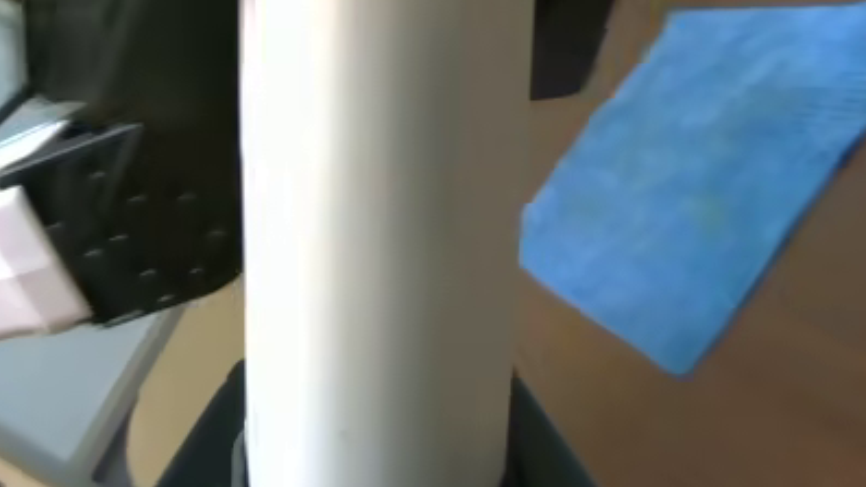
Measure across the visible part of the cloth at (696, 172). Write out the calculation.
Actual size ≈ 29.9 cm
Opposite edges: (588, 315), (822, 7)
Size in pixels = √((822 - 588)² + (315 - 7)²) = 387 px
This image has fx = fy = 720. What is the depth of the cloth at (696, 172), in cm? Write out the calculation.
Depth = focal length · actual size / size in pixels = 720 · 29.9 / 387 = 55.6 cm
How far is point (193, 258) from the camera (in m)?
0.219
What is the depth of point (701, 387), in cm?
42.7
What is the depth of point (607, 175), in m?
0.647
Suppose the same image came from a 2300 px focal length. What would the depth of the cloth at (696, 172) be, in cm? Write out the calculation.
Depth = focal length · actual size / size in pixels = 2300 · 29.9 / 387 = 177.7 cm
